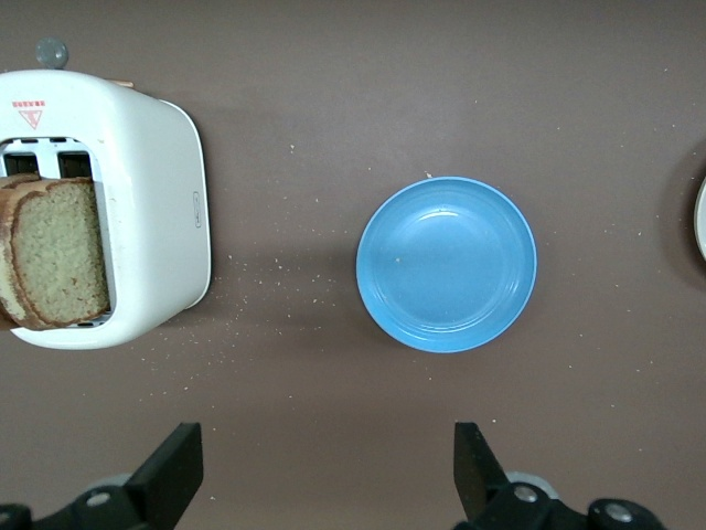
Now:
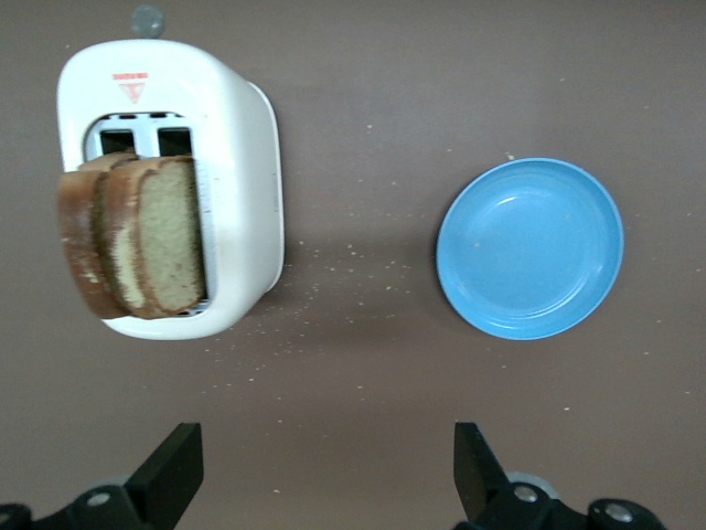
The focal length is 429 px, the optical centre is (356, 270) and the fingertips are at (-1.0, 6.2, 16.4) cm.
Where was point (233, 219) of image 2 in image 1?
[130, 236]
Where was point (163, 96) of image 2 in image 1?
[60, 123]
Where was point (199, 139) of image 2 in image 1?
[96, 162]
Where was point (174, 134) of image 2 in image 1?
[78, 156]
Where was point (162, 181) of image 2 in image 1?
[51, 202]
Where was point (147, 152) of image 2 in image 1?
[49, 174]
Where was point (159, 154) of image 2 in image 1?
[59, 175]
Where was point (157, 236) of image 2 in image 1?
[44, 253]
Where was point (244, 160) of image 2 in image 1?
[143, 181]
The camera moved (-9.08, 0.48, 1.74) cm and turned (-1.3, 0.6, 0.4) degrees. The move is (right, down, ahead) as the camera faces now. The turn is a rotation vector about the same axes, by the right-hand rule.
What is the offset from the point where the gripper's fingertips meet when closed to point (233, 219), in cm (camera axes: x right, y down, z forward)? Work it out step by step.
Match in image 1: (130, 236)
Lens distortion: small
Corrected for the turn = (130, 236) rotated by (1.3, -0.6, -0.4) degrees = (123, 228)
Shift in x = 123 - 233 = -110 px
Pixels from centre = 123 - 356 = -233 px
Depth = (focal length * move right - pixels from centre * move ahead) / shift = (429 * (-9.08) - (-233) * 1.74) / (-110) = (-3895.32 - (-405.42)) / (-110) = -3489.9 / (-110) = 31.7 cm
Right of the camera = (x - centre x) * depth / focal length = (233 - 356) * 31.7 / 429 = -9.1 cm
Down from the camera = (y - centre y) * depth / focal length = (219 - 270) * 31.7 / 429 = -3.8 cm
From the fingertips = (right, down, depth) - fingertips = (-9.1, -3.8, 31.7) - (-1.0, 6.2, 16.4) = (-8.1, -10.0, 15.3) cm
Between the fingers? no
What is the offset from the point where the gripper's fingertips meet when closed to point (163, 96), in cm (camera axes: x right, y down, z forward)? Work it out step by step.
Match in image 1: (60, 123)
Lens distortion: small
Corrected for the turn = (60, 123) rotated by (1.3, -0.6, -0.4) degrees = (50, 113)
Shift in x = 50 - 163 = -113 px
Pixels from centre = 50 - 356 = -306 px
Depth = (focal length * move right - pixels from centre * move ahead) / shift = (429 * (-9.08) - (-306) * 1.74) / (-113) = (-3895.32 - (-532.44)) / (-113) = -3362.88 / (-113) = 29.8 cm
Right of the camera ≈ -13.6 cm
Down from the camera ≈ -12.2 cm
From the fingertips = (right, down, depth) - fingertips = (-13.6, -12.2, 29.8) - (-1.0, 6.2, 16.4) = (-12.6, -18.4, 13.4) cm
Between the fingers? no
